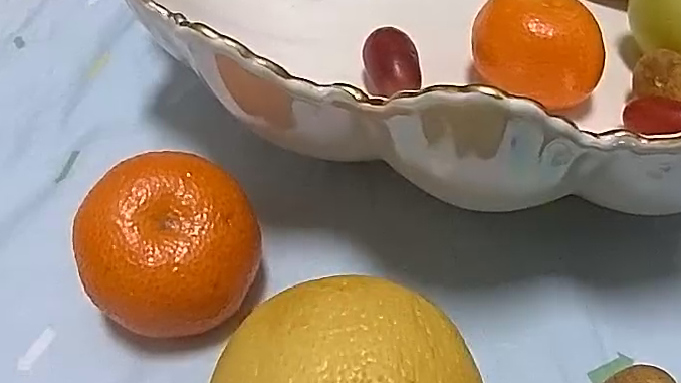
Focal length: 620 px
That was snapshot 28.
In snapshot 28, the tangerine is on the left.
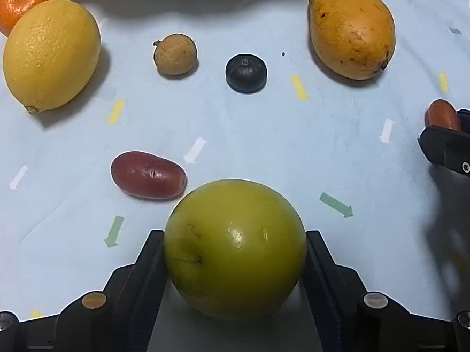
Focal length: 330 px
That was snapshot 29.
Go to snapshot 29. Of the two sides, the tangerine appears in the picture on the left.
